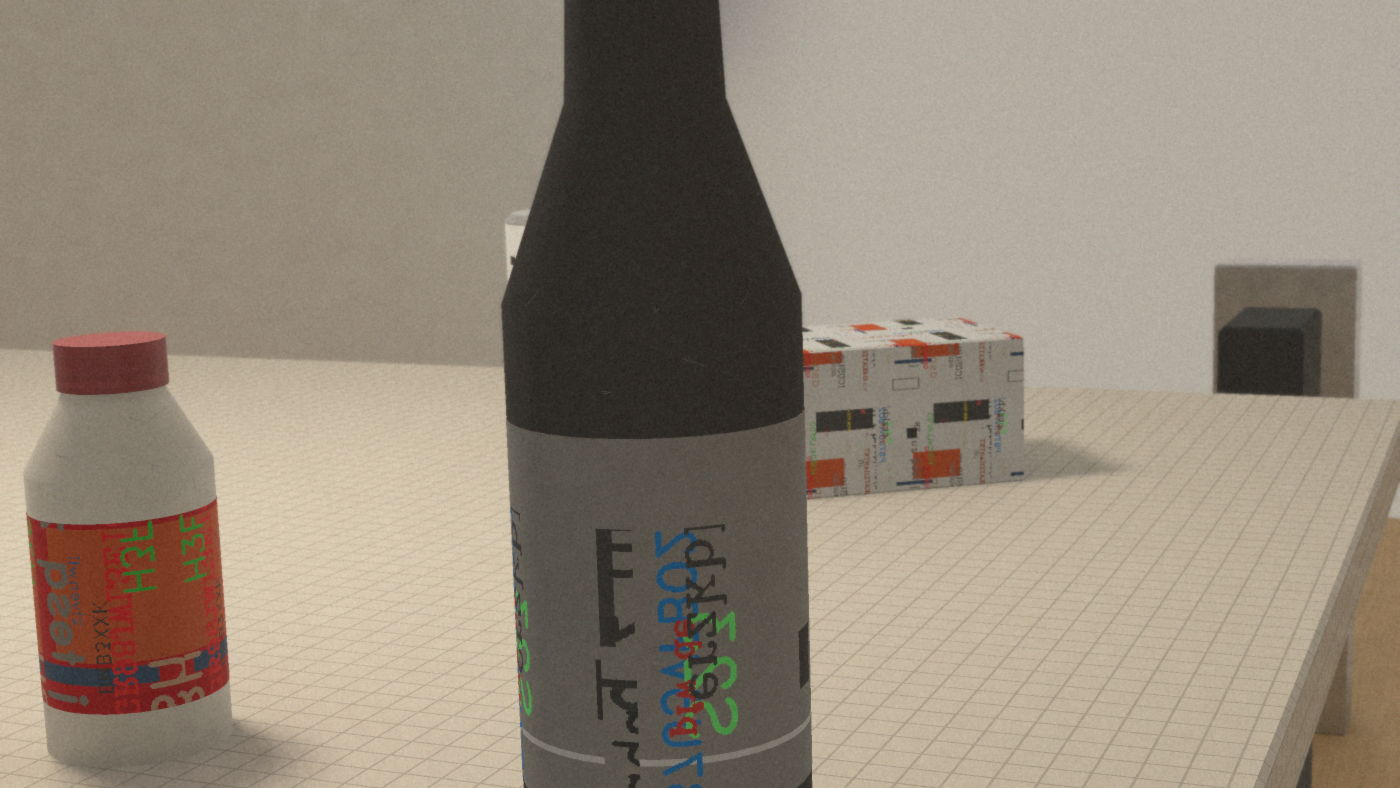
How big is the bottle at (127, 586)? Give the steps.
True size ~ 11.8 cm
Edge pixels: (107, 333), (142, 765)
Size in the image = sqrt((142 - 107)**2 + (765 - 333)**2) = 433 px
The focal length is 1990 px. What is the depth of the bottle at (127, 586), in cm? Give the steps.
Depth = focal length * true size / size in the image = 1990 * 11.8 / 433 = 54.2 cm
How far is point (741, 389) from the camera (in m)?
0.376
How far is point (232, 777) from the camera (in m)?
0.529
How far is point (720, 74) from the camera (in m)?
0.385
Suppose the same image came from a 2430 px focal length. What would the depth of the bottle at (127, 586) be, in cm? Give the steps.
Depth = focal length * true size / size in the image = 2430 * 11.8 / 433 = 66.2 cm
